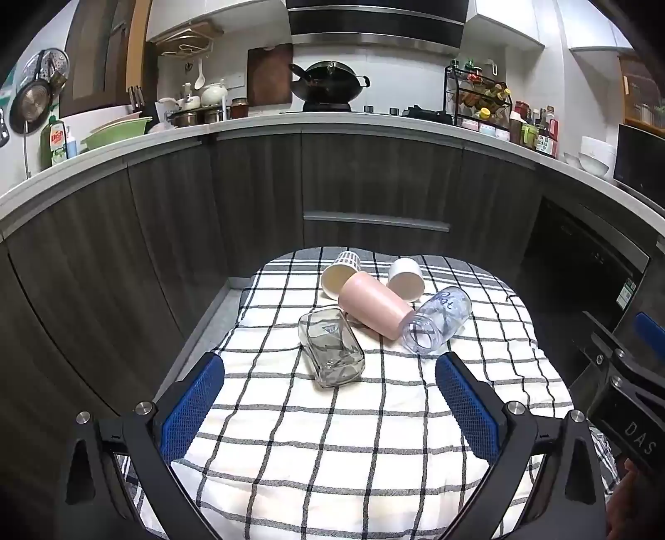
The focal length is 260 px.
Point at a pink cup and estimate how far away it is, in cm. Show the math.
Position in the image: (365, 297)
Endpoints: (344, 284), (404, 325)
Apparent span = sqrt((404 - 344)^2 + (325 - 284)^2) = 73 px
Actual span ≈ 11.1 cm
Depth = focal length * actual span / apparent span = 260 * 11.1 / 73 = 39.5 cm
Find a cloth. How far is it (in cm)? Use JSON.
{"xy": [285, 458], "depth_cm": 23.0}
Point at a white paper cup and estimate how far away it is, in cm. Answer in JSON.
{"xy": [405, 274], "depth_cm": 43.1}
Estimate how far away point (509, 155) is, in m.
0.718
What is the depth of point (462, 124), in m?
0.937
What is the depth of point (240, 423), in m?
0.262
